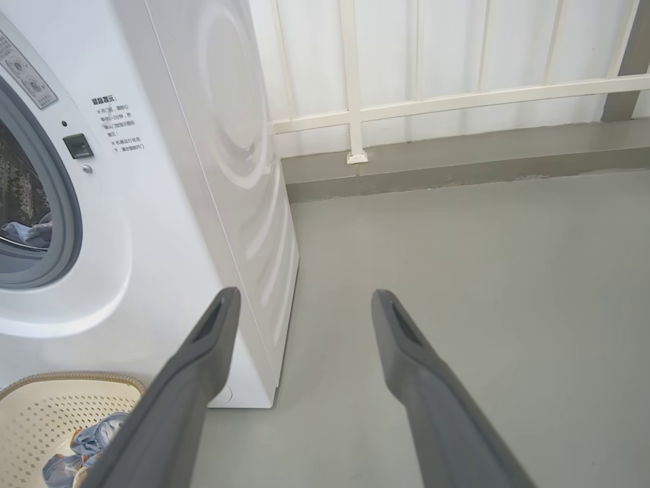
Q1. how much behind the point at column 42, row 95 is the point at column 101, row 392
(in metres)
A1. Depth difference is 0.221 m.

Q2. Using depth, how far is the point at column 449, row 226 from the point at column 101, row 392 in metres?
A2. Estimated: 0.848 m.

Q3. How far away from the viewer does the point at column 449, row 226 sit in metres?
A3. Roughly 0.918 m.

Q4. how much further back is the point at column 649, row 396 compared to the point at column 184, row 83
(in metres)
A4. I'd say 0.183 m.

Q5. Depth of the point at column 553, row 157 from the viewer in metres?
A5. Somewhere near 1.029 m.

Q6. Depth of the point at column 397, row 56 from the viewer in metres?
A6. About 1.009 m from the camera.

